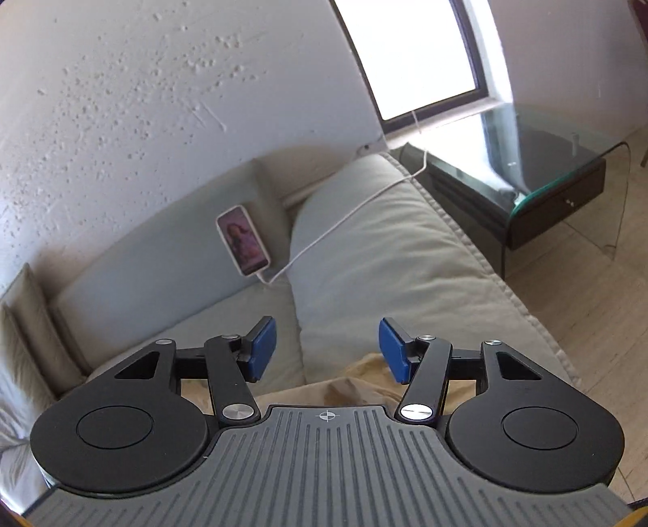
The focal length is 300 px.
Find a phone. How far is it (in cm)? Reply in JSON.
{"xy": [239, 235], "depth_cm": 69.1}
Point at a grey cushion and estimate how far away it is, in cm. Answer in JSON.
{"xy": [172, 268], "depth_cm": 71.3}
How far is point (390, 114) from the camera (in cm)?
90.1
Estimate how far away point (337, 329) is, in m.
0.423
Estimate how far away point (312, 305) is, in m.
0.501
